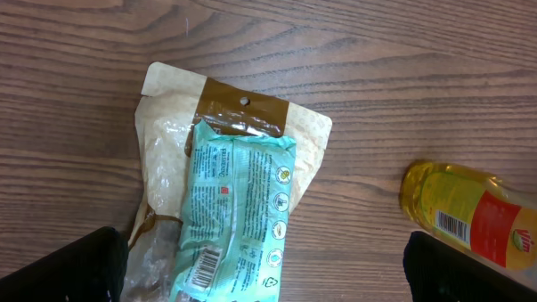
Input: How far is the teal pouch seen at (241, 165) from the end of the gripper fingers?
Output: 107 millimetres
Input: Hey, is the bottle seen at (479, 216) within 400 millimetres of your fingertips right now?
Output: yes
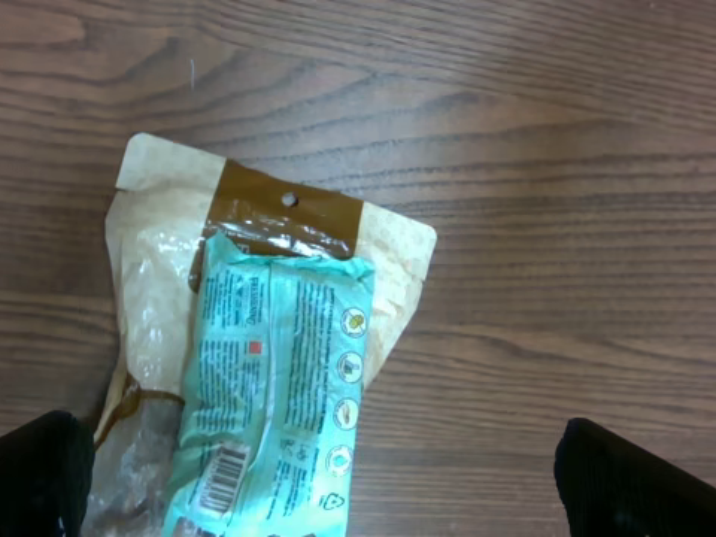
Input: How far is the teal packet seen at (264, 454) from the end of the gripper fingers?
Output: 115 millimetres
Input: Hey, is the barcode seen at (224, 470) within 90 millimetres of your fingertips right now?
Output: no
